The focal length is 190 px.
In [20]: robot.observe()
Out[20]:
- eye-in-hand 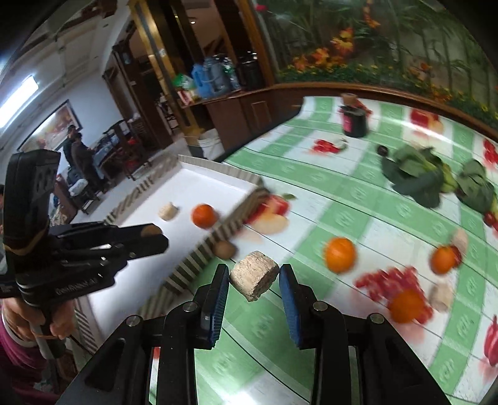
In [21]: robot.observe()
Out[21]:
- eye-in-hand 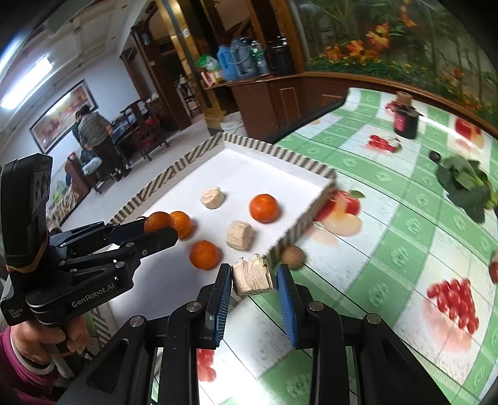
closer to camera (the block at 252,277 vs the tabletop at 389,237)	The block.
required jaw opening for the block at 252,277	2.5 cm.
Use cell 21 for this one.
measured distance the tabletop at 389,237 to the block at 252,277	16.1 cm.
